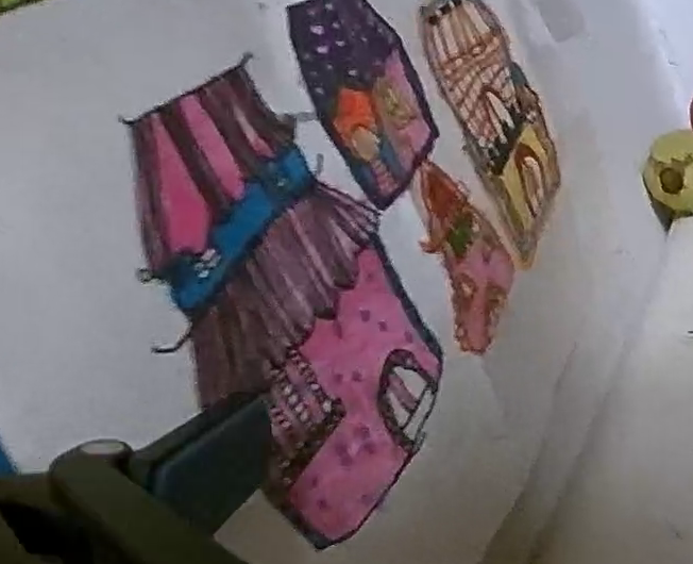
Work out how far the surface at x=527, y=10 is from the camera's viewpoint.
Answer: Around 0.341 m
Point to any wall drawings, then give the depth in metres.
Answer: x=226, y=172, 0.182 m
